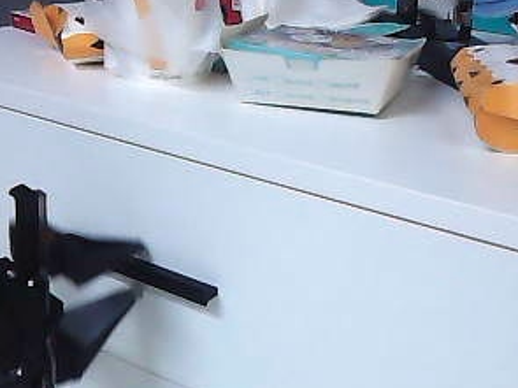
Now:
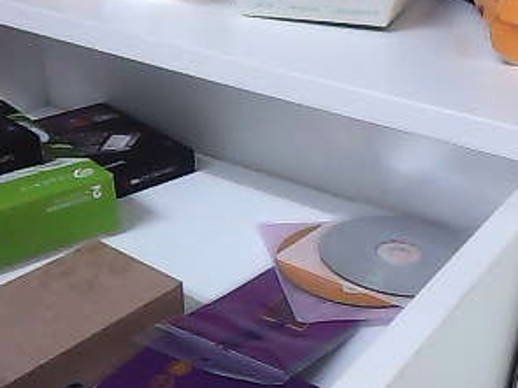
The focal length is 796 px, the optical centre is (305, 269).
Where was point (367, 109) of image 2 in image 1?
[358, 194]
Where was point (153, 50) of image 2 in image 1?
[155, 135]
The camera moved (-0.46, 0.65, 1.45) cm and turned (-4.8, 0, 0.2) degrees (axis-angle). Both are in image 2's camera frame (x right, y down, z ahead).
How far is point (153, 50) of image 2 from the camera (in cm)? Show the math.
Match in image 1: (155, 135)
Lens distortion: small
Corrected for the turn = (155, 135) rotated by (4.8, 0, -0.2) degrees = (152, 66)
Parallax in y = 66 - 50 = 16 px
Pixels from centre = 66 - 269 = -203 px
Depth = (focal length * move down - pixels from centre * move ahead) / parallax = (796 * 0.65 - (-203) * 1.45) / 16 = (517.4 - (-294.35)) / 16 = 811.75 / 16 = 50.7 cm
